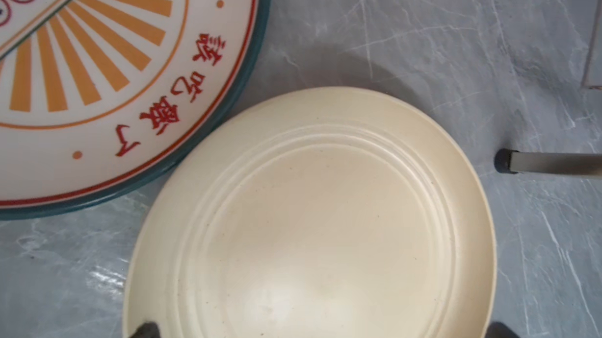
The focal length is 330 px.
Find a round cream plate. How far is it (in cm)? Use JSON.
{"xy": [325, 253], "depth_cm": 19.5}
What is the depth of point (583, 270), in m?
0.263
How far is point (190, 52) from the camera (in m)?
0.159
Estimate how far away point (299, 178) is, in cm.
18.6
